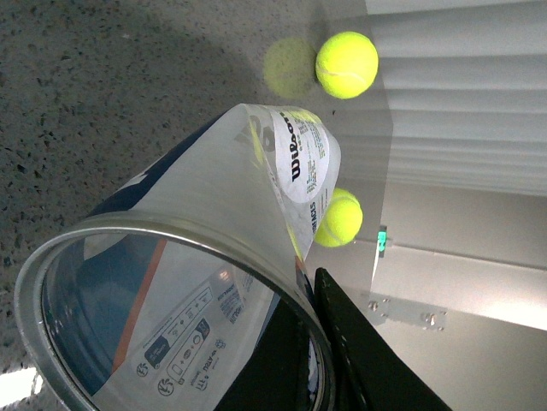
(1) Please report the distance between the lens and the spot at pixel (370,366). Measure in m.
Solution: 0.064 m
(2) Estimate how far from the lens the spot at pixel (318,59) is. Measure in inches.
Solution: 14.5 in
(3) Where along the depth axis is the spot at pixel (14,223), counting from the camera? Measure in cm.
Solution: 11.8 cm
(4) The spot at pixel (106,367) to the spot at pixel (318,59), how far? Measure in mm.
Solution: 354 mm
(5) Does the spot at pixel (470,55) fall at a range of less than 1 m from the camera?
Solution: yes
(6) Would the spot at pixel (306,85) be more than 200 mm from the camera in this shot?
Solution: yes
